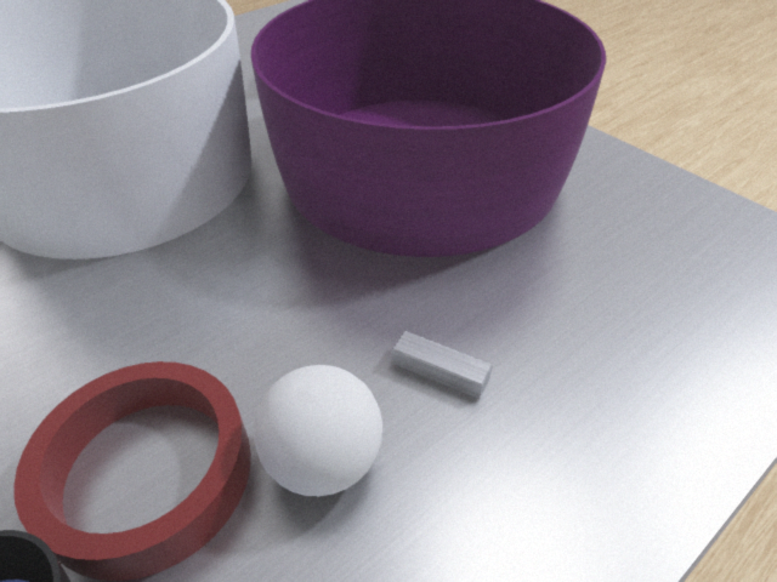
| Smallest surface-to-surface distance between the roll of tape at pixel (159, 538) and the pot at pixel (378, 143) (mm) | 134 |
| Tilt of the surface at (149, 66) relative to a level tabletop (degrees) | 86 |
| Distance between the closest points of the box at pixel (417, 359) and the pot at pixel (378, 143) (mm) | 72 |
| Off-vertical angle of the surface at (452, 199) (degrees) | 5 |
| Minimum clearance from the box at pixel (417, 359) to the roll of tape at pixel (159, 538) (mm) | 84 |
